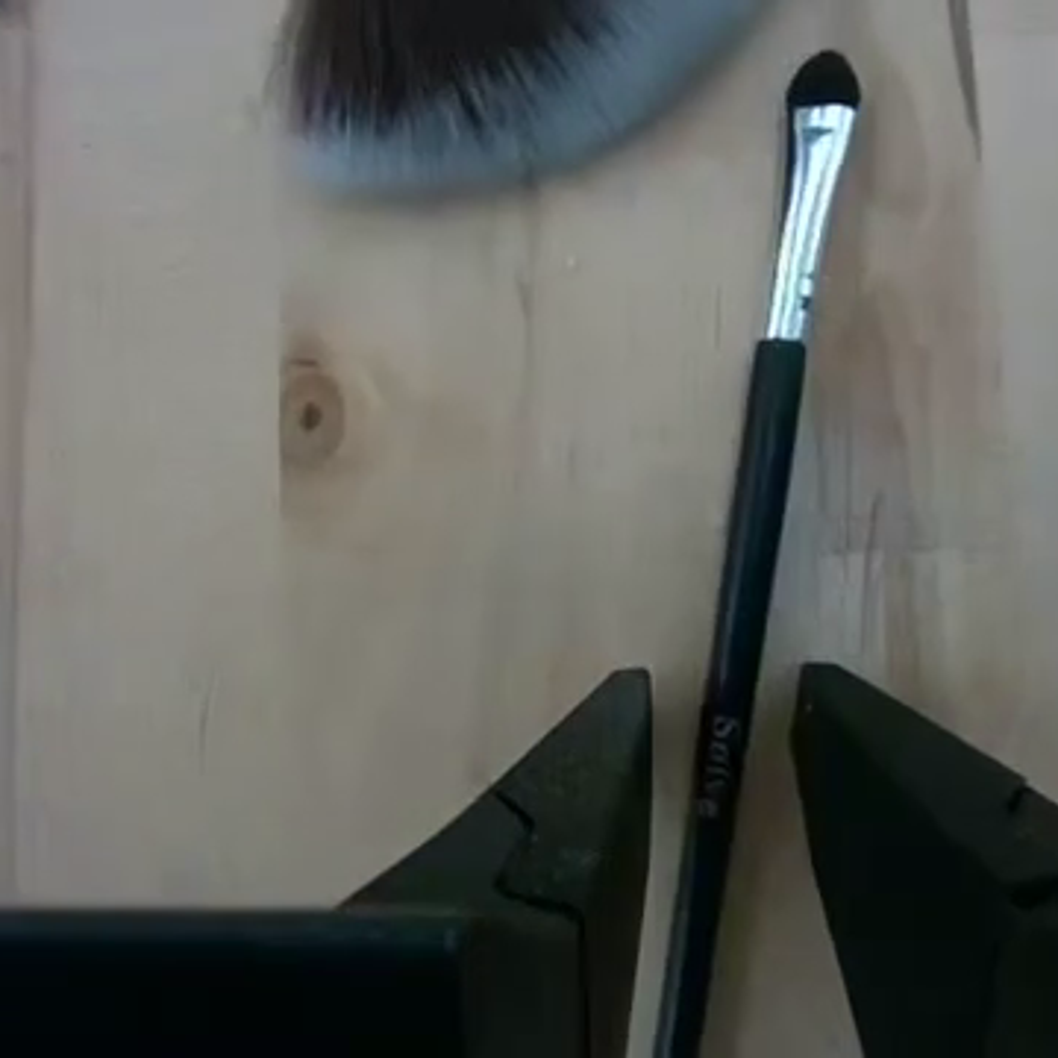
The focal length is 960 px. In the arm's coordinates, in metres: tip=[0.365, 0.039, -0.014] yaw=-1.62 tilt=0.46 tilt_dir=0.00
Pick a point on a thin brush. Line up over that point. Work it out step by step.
Thin brush: pixel (750, 474)
Where the gripper would land: (728, 704)
Error right in the image ≈ 0.003 m
Error up in the image ≈ 0.027 m
Image right, in the arm's axes = (cos(yaw), sin(yaw)) = (cos(-1.62), sin(-1.62)) = (-0.049, -0.999)
Image up, in the arm's axes = (-sin(yaw), cos(yaw)) = (0.999, -0.049)
Move = error right * image right + error up * image up = 0.003 * (-0.049, -0.999) + 0.027 * (0.999, -0.049) = (0.027, -0.004) m
New position = tip + move = (0.365, 0.039) + (0.027, -0.004) = (0.392, 0.035) m
Distance to move = sqrt(0.027^2 + (-0.004)^2) = 0.027 m
Lined up before the move (within 0.02 m)? 0.027 >= 0.02, so no
